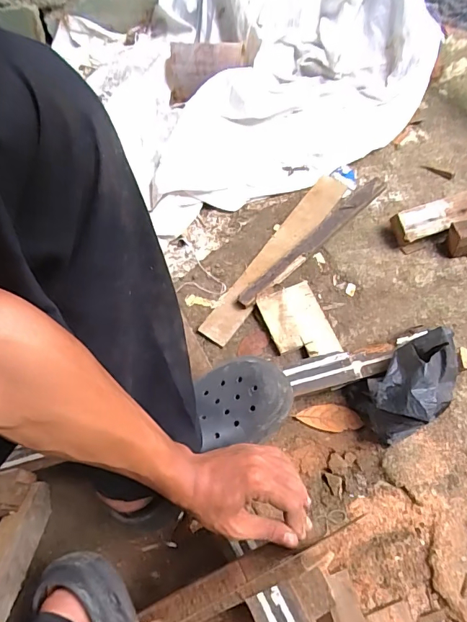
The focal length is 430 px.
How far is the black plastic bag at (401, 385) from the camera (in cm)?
64.6
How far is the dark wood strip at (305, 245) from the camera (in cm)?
82.8
